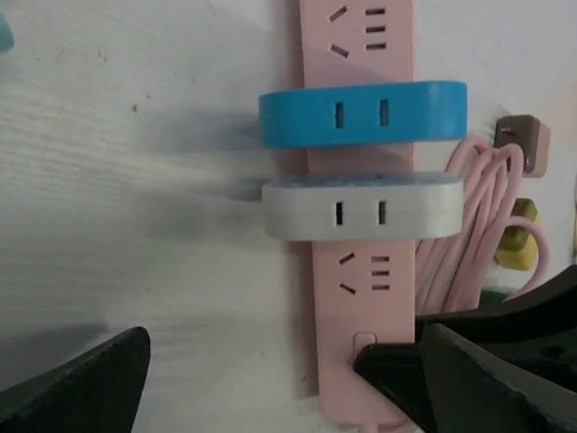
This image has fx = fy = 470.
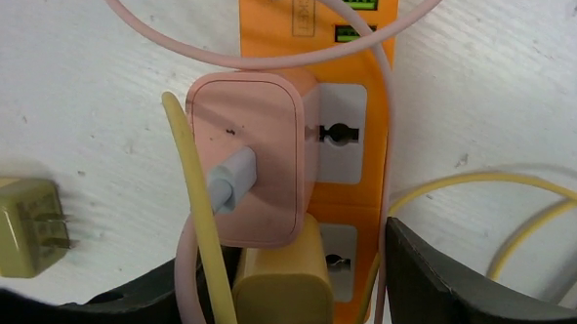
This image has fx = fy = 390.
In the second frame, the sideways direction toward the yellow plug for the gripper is left.
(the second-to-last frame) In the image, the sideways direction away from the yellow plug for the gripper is left.
